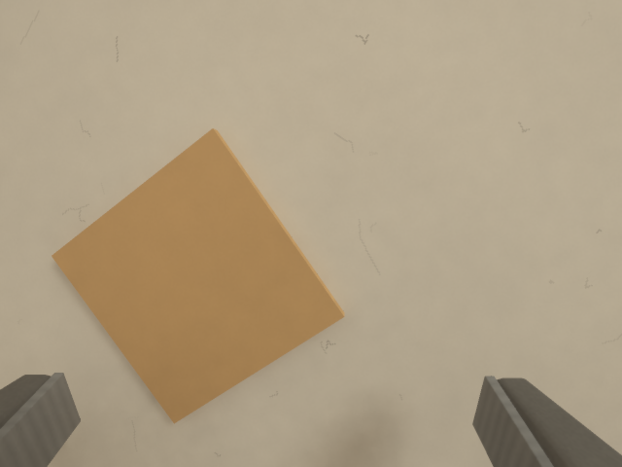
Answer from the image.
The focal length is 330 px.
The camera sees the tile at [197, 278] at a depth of 112 millimeters.
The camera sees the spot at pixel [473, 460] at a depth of 114 millimeters.
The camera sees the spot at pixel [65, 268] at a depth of 117 millimeters.
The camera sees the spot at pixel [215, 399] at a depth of 122 millimeters.
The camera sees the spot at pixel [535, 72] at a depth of 98 millimeters.
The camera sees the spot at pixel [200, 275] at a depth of 112 millimeters.
